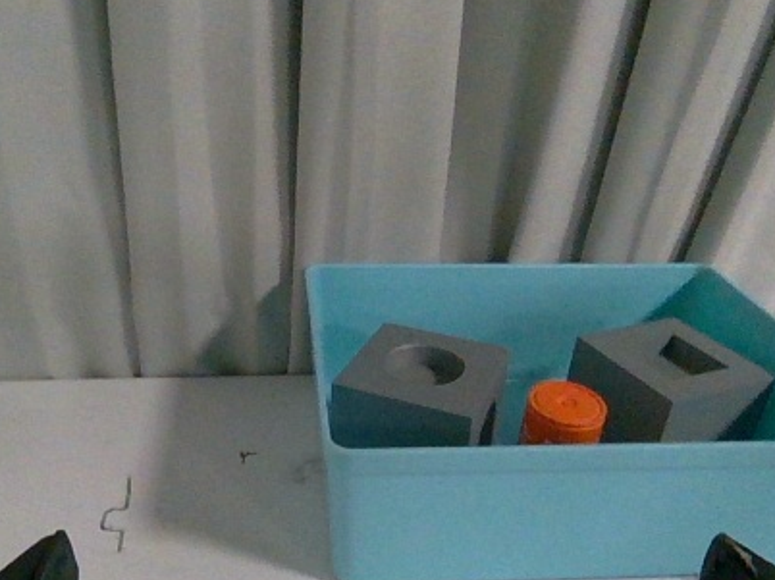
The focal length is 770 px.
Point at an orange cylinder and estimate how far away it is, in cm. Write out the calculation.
Pixel: (565, 413)
Edges: (525, 412), (606, 412)
Apparent size = 606 - 525 = 81 px
Physical size ≈ 4.6 cm
Depth = focal length * physical size / apparent size = 770 * 4.6 / 81 = 43.7 cm
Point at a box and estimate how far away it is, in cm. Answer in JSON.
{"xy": [498, 513], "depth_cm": 40.4}
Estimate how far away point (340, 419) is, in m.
0.465
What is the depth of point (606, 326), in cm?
60.8
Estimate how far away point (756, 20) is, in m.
0.503
